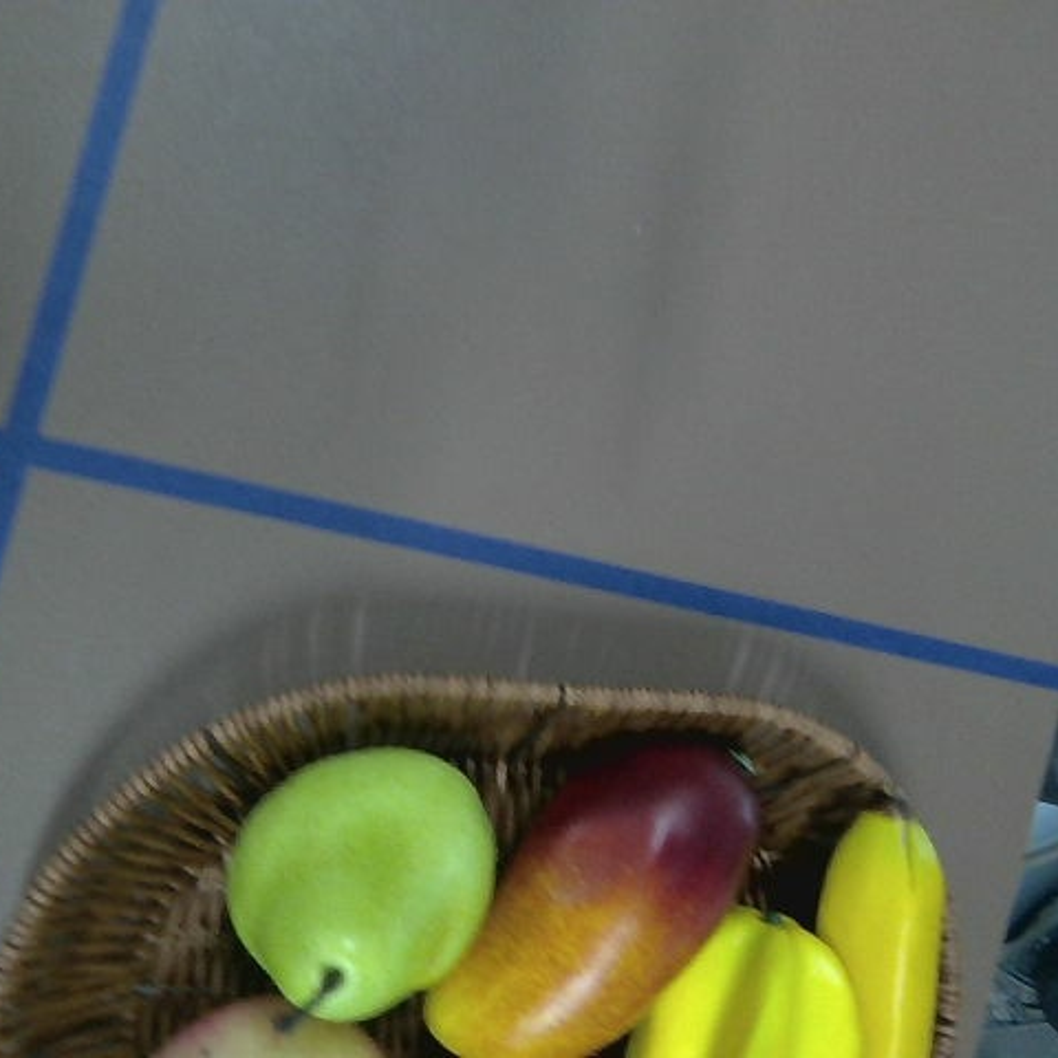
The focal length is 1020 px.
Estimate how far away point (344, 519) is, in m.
0.334
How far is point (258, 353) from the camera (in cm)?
32.4
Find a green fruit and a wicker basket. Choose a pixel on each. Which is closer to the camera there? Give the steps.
Green fruit: at (360, 876), depth ≈ 26.8 cm
Wicker basket: at (122, 948), depth ≈ 30.5 cm
Comparison: 26.8 < 30.5
Closer to the camera: green fruit
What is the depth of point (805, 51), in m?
0.369
